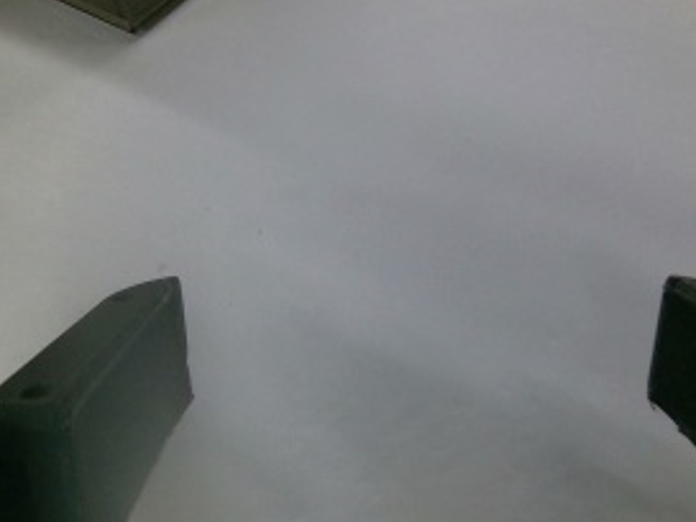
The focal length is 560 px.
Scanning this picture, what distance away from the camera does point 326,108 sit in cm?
17.6

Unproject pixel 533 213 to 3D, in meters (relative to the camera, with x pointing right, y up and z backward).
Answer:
(0.051, 0.013, -0.151)

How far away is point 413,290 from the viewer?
0.469 feet

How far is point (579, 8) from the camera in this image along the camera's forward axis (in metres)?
0.190

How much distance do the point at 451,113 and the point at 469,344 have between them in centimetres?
7.5

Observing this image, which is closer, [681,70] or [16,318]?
[16,318]

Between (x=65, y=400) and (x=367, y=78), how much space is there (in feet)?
0.477

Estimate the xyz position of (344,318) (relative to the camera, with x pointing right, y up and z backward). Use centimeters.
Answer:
(-0.1, -1.5, -14.1)

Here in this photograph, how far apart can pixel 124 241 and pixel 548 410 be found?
12.0 centimetres

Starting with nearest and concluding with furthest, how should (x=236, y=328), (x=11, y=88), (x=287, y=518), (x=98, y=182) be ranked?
(x=287, y=518) → (x=236, y=328) → (x=98, y=182) → (x=11, y=88)

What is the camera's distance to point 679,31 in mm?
181

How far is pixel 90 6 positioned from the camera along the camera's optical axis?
0.200 m

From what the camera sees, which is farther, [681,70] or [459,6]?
[459,6]

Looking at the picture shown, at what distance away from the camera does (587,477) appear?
11.8 centimetres

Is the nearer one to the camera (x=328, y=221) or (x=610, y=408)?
(x=610, y=408)

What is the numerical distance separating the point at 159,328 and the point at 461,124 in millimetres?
116

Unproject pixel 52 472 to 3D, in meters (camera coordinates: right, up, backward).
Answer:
(-0.033, -0.024, -0.063)

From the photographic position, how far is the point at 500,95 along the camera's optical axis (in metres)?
0.173

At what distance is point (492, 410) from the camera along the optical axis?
126 millimetres

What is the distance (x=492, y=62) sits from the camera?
18.0cm

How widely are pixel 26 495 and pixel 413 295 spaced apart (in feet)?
0.316

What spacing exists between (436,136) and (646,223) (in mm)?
64

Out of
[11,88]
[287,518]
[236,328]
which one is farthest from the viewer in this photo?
[11,88]
